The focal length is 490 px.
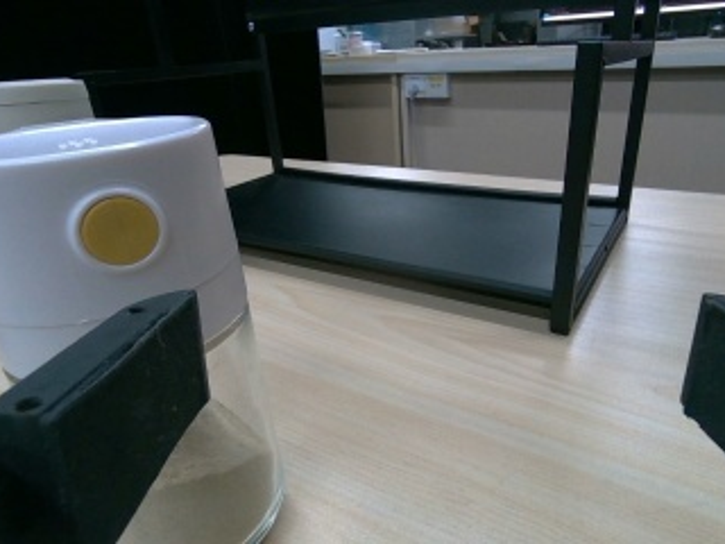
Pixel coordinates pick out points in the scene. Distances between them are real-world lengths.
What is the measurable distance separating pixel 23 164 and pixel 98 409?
4.1 centimetres

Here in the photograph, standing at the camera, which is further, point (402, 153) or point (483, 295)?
point (402, 153)

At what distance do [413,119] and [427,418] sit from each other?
55.87 inches

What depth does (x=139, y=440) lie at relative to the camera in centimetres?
5.2

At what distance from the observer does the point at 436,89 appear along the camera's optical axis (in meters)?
1.41

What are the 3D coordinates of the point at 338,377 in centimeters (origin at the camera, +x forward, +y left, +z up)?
(19.5, 0.9, -4.1)

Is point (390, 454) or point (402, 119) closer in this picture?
point (390, 454)

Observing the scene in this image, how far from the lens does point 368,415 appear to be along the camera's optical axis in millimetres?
173

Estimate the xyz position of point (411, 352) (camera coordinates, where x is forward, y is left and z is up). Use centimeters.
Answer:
(20.6, -2.1, -3.4)

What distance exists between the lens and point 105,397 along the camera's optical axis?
46 millimetres

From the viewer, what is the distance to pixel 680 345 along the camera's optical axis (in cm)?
19.0

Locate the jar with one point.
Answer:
[48, 255]

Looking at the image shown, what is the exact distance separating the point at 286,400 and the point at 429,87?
137.5 cm

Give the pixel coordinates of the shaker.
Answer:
[30, 103]

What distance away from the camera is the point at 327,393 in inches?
7.36

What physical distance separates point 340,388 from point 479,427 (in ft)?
0.18

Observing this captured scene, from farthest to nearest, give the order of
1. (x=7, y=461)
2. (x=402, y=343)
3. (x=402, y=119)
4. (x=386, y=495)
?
(x=402, y=119) → (x=402, y=343) → (x=386, y=495) → (x=7, y=461)

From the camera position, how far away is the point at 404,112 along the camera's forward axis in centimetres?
148.9

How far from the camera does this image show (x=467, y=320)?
0.737 ft
